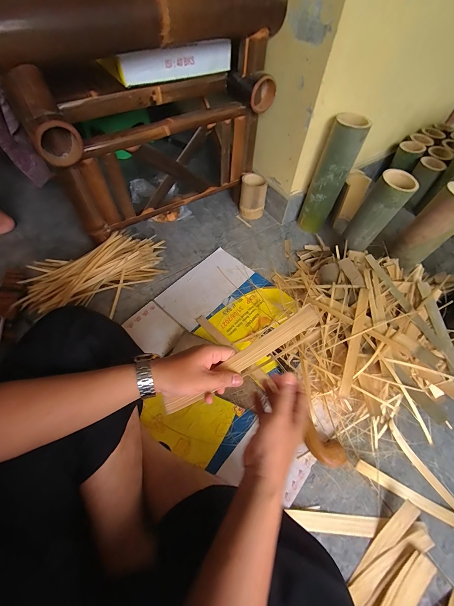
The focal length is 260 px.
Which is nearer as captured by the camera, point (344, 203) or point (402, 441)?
point (402, 441)

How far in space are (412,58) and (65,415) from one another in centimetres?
117.8

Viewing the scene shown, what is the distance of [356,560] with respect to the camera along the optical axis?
44.9 cm

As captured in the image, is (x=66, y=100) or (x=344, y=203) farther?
(x=344, y=203)

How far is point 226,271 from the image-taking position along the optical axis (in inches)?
30.56

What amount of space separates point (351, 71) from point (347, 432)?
860 mm

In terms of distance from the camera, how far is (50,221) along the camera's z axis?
0.886 metres

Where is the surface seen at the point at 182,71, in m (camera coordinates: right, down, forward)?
(-0.109, -0.561, 0.622)

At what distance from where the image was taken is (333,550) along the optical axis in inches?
18.16

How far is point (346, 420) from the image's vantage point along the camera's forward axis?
1.849ft

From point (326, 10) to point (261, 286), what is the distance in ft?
1.961

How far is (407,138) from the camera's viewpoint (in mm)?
999

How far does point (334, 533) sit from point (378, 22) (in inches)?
41.70

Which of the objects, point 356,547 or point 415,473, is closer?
point 356,547

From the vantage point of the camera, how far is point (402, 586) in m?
0.431

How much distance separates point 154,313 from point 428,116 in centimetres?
131.3

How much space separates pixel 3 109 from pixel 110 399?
78.2 cm

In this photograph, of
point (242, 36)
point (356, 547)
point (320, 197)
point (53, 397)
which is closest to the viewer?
point (53, 397)

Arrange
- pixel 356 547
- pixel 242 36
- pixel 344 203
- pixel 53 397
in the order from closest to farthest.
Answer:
pixel 53 397
pixel 356 547
pixel 242 36
pixel 344 203

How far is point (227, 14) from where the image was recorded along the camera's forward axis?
528 millimetres

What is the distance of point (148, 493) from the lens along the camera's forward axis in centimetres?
41.6

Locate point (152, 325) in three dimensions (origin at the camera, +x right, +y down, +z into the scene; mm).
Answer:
(-196, 60, 676)

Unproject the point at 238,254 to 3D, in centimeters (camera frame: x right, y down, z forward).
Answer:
(3.7, -15.7, 83.2)
